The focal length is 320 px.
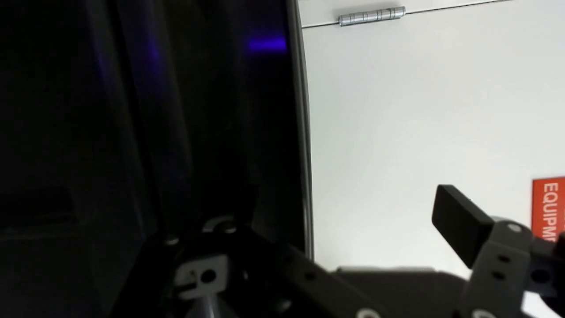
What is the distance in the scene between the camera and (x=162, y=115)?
0.421 feet

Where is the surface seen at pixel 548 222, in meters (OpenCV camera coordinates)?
(0.559, 0.133, 0.688)

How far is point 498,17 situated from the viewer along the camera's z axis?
598 mm

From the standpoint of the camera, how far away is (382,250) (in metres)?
0.732

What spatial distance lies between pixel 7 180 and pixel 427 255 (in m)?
0.760

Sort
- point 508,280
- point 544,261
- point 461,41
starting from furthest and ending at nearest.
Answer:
1. point 461,41
2. point 544,261
3. point 508,280

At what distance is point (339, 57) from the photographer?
0.641 metres

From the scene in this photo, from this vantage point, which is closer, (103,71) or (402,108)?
(103,71)

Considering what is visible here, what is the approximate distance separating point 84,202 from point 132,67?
5.9 centimetres

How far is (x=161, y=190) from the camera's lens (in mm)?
134

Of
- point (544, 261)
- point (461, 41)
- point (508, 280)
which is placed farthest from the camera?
point (461, 41)

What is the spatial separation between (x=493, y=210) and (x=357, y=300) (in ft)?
2.475

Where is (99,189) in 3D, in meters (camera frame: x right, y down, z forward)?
(-0.075, 0.012, 0.131)

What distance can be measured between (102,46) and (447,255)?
786 millimetres

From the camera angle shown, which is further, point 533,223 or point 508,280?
point 533,223

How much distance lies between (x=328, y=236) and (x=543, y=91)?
20.24 inches

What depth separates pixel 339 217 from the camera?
0.720 meters

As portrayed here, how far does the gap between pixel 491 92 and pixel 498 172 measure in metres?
0.165

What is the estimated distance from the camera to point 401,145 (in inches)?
26.47

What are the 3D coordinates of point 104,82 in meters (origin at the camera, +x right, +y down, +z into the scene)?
(-0.066, -0.028, 0.119)

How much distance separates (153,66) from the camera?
0.406ft

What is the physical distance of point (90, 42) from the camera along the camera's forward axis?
0.116 meters

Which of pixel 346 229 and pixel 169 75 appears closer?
pixel 169 75
